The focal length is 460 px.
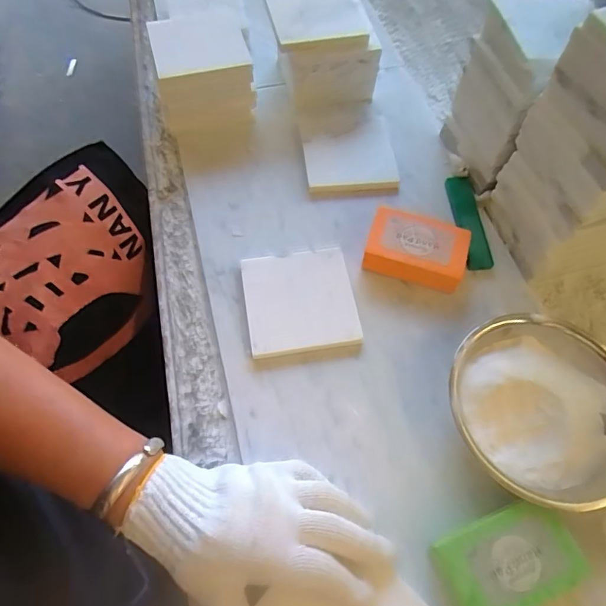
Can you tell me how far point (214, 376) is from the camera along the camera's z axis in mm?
416

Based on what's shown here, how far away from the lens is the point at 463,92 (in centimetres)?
48.3

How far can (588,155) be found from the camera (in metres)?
0.341

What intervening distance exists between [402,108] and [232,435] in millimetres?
432

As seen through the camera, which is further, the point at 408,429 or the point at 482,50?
the point at 482,50

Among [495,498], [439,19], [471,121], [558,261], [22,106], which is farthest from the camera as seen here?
[22,106]

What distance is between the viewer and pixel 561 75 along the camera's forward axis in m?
0.338

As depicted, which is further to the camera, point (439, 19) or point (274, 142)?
point (439, 19)

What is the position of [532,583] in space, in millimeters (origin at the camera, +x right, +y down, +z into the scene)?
(154, 189, 307)

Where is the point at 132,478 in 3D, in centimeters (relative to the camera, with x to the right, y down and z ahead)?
(-11.3, 11.6, 30.2)

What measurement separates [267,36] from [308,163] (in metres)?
0.221

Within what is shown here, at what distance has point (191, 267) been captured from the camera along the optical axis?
18.46 inches

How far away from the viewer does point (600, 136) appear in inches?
12.85

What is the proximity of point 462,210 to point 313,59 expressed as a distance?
0.233 metres

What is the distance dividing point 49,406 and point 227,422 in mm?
140

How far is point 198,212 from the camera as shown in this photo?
49.4 cm

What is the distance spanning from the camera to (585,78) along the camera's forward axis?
320 millimetres

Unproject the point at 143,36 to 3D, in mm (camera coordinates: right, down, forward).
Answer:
(-227, -381, 652)

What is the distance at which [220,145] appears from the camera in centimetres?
55.6

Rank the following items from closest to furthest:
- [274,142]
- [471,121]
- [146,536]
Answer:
[146,536]
[471,121]
[274,142]

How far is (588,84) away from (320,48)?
11.18 inches

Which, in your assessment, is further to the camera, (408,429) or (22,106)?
(22,106)

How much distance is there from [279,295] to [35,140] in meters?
1.583
